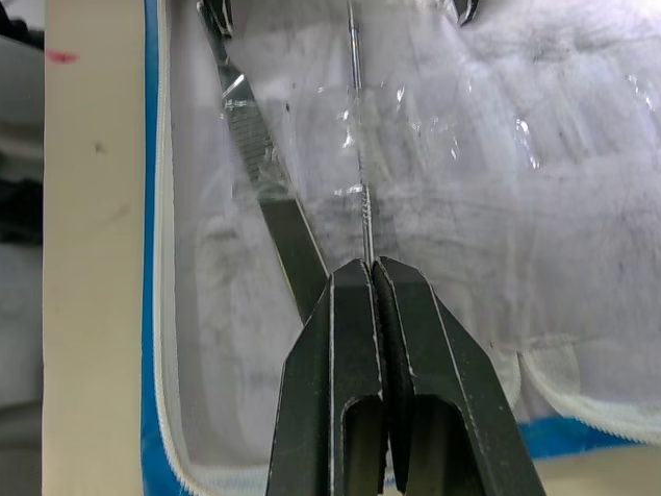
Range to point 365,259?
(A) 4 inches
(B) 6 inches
(A) 4 inches
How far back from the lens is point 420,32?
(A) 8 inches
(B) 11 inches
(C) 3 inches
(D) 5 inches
(D) 5 inches
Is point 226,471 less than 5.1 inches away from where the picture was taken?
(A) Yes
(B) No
(A) Yes
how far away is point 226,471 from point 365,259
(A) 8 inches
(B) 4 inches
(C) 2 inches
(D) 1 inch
(C) 2 inches
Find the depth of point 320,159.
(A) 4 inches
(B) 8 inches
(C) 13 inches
(A) 4 inches
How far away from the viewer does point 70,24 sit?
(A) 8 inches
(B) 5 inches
(B) 5 inches
